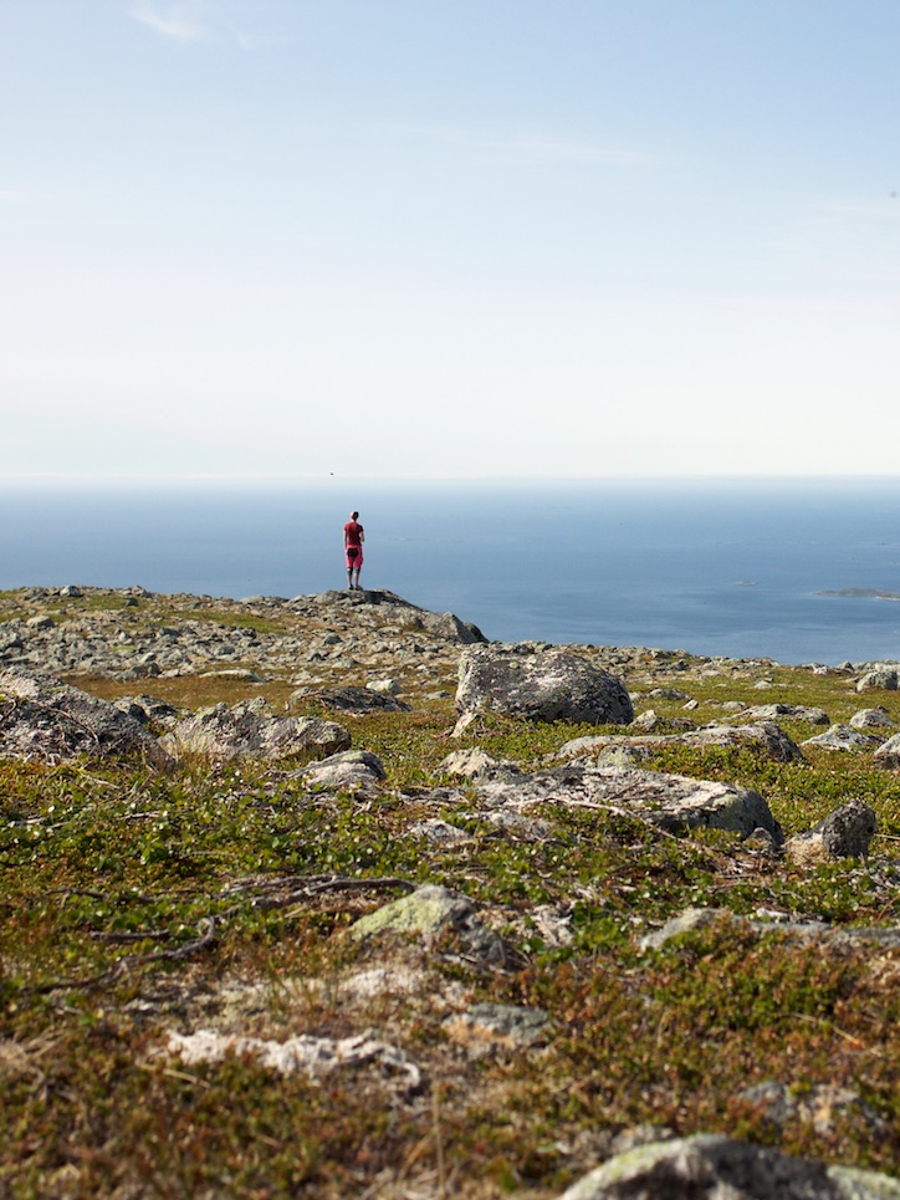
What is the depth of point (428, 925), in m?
2.155
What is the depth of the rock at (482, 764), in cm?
310.0
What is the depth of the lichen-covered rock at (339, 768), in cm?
308.0
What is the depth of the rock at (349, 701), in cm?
490.0
